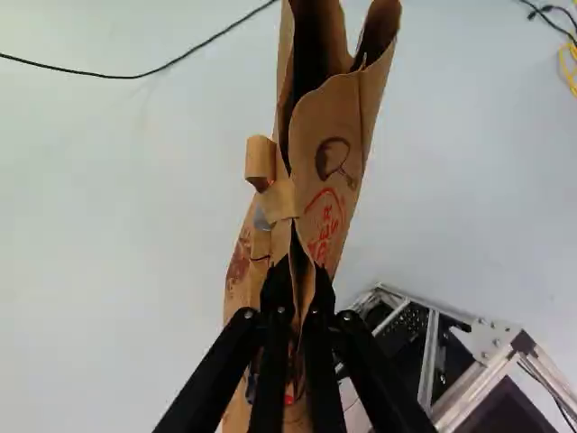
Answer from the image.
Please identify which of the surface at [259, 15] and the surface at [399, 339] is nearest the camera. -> The surface at [399, 339]
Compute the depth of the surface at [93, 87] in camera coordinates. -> 0.986 metres
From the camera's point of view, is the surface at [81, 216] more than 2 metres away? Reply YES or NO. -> NO
